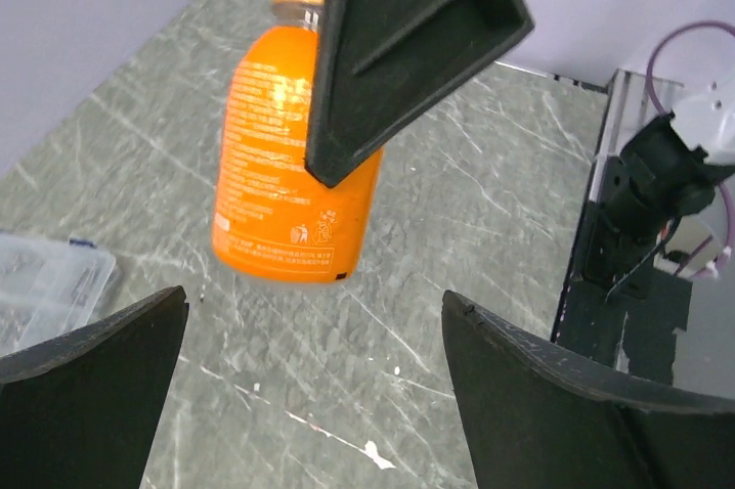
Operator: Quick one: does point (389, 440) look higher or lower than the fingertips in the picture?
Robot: lower
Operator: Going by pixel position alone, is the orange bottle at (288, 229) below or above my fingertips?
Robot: above
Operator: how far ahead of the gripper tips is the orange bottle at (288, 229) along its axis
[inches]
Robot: 1.0
